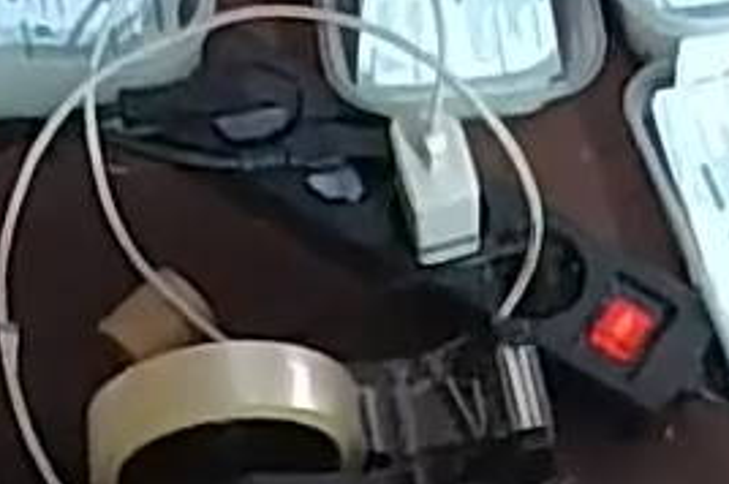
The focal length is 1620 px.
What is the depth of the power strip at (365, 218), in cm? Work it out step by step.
Endpoints: (125, 92), (708, 390)
Actual size ~ 25.6 cm
Apparent size = sqrt((708 - 125)**2 + (390 - 92)**2) = 655 px
Distance = focal length * actual size / apparent size = 1620 * 25.6 / 655 = 63.3 cm
